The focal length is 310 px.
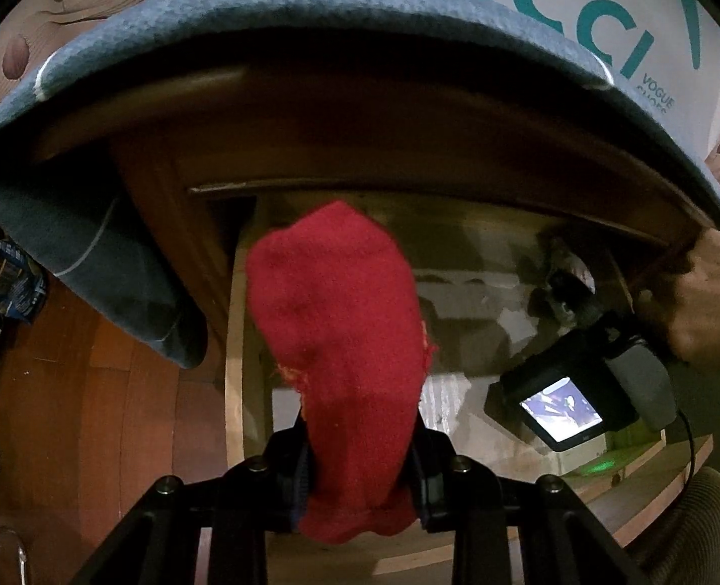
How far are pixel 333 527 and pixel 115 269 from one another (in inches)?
6.27

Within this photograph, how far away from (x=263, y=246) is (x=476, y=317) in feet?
0.750

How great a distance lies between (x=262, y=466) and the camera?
7.1 centimetres

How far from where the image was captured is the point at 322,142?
107 mm

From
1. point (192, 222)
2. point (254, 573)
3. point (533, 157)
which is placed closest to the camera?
point (254, 573)

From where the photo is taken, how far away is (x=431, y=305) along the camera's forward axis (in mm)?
262

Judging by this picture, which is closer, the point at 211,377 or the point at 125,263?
the point at 125,263

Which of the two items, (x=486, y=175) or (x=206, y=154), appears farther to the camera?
(x=486, y=175)

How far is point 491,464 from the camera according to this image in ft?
0.657

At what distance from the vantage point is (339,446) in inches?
3.05

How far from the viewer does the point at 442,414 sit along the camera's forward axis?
217 millimetres

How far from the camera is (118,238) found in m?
0.122

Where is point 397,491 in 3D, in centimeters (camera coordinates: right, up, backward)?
(1.2, -6.2, -8.2)

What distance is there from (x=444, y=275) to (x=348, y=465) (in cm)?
22.7

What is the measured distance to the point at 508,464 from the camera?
0.659 ft

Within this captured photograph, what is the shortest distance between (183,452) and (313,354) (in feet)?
1.487

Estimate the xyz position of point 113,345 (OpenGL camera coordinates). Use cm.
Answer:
(-45.8, -8.6, -43.4)

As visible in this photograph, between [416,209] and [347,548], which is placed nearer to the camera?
[347,548]

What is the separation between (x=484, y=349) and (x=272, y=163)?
0.220 metres

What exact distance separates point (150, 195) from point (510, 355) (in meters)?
0.285

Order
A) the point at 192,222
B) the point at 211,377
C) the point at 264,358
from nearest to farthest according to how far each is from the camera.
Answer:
the point at 192,222
the point at 264,358
the point at 211,377

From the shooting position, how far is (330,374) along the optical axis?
78 millimetres

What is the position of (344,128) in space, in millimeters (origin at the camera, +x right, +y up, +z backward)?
(-5, 60, -102)
